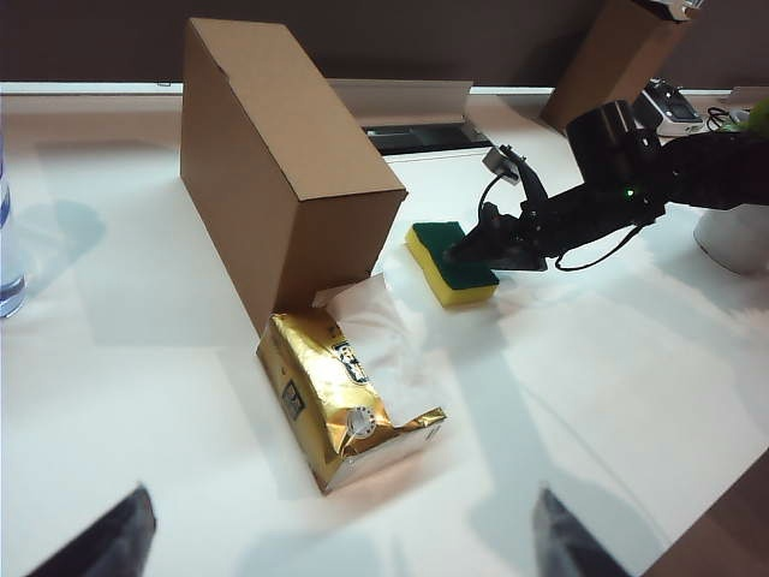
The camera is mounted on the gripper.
How far forward must the end effector still travel before its fingertips draw even with the tissue pack, in cm? No need to be exact. Just the number.
23

What is the depth gap between the gripper fingertips and the box at (297,197), along the approach direction only, in cm? No need to be exact. Just the number.
28

how far left-right is the box at (297,197) relative to the hand
[cm] No need to be exact. Just the number. Use signs: + is right.
-6

